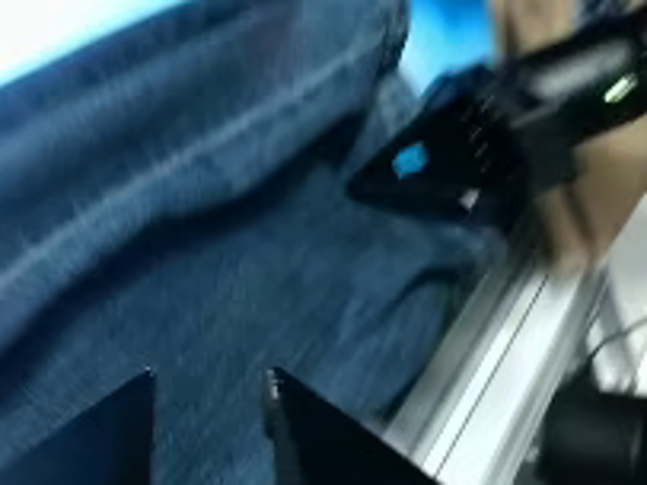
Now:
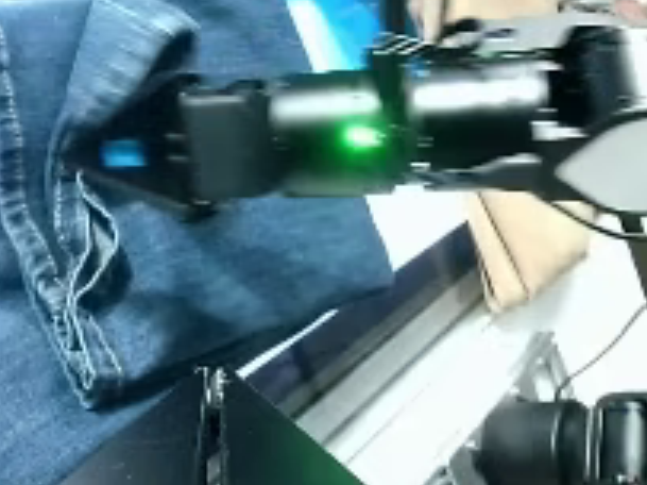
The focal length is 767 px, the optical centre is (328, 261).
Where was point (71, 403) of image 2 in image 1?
out of view
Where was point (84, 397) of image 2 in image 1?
out of view
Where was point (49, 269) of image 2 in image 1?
out of view
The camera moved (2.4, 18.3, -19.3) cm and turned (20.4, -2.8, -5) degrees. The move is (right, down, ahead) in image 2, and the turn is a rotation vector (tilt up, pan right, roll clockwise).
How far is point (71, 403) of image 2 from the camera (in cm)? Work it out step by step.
Same point in image 1: out of view, so can't triangulate
Estimated depth ≈ 36.9 cm
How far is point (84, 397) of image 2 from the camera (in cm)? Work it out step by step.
Same point in image 1: out of view, so can't triangulate
Estimated depth ≈ 36.9 cm
